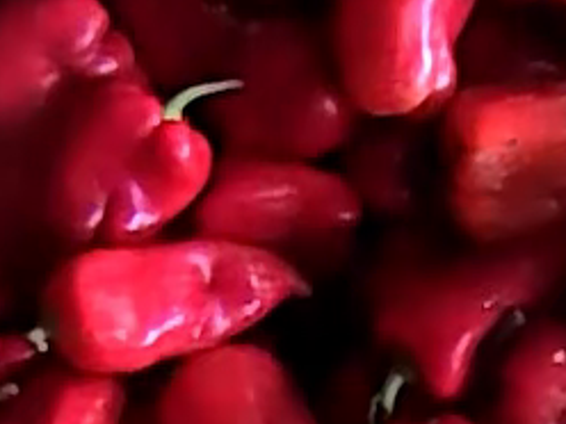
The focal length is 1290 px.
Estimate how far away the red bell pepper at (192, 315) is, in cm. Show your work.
Edge pixels: (43, 316), (308, 292)
True size ≈ 15.8 cm
Size in the image = √((308 - 43)² + (316 - 292)²) = 266 px
Distance from the camera = focal length × true size / size in the image = 1290 × 15.8 / 266 = 76.6 cm
